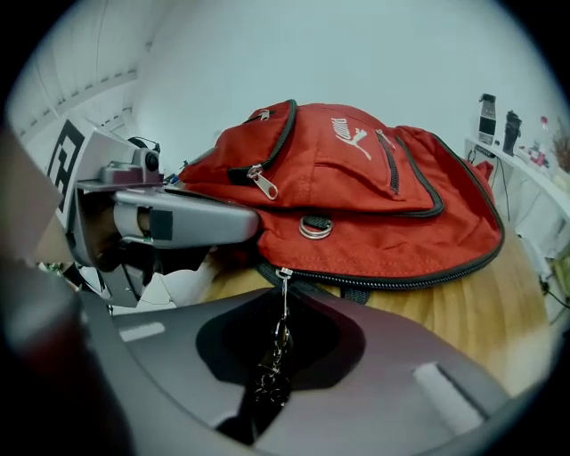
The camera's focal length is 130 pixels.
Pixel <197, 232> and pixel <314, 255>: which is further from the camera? pixel <314, 255>
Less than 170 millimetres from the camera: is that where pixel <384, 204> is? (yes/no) Yes.
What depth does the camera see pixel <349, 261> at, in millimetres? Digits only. 111
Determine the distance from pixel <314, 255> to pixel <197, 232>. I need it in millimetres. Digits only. 95
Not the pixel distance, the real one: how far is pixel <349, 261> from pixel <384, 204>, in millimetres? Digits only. 70
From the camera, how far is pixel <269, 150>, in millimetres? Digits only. 144
